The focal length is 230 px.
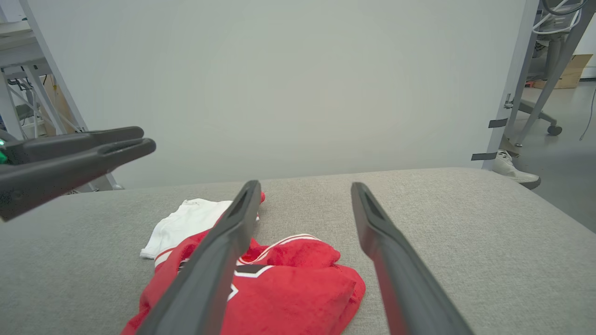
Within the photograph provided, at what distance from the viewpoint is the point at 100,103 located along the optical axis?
25.67 inches

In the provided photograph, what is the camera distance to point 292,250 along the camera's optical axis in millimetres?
218

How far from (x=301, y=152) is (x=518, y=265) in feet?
1.665

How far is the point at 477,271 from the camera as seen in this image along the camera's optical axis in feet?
0.753

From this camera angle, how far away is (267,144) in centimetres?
66.0

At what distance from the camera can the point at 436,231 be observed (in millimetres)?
283

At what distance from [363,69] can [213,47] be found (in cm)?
37.0

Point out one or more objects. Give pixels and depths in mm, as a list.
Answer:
- garment (289,289): 168 mm
- shoe (514,170): 812 mm

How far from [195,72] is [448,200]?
62.3cm

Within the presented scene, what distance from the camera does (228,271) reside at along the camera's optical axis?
72 millimetres

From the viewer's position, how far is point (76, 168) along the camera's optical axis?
0.129 meters

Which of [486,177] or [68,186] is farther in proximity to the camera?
[486,177]

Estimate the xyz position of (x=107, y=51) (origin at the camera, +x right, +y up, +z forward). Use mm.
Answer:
(-499, 303, 577)

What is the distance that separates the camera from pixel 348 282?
182mm

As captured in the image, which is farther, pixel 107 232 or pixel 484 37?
pixel 484 37

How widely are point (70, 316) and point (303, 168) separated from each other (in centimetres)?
55.2

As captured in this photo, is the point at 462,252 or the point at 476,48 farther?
the point at 476,48

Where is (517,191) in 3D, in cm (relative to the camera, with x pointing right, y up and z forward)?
(35.9, -4.0, 35.9)
